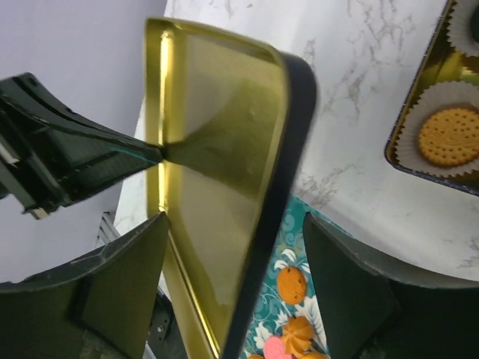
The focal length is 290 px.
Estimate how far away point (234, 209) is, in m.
0.162
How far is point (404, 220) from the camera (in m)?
0.277
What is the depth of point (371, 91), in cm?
30.9
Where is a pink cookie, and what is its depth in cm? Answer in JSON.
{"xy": [273, 349], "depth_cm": 35.7}
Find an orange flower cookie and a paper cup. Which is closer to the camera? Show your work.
Orange flower cookie: pixel (298, 332), depth ~ 32.4 cm
Paper cup: pixel (444, 95), depth ~ 24.2 cm
Depths: 24.2 < 32.4
Answer: paper cup
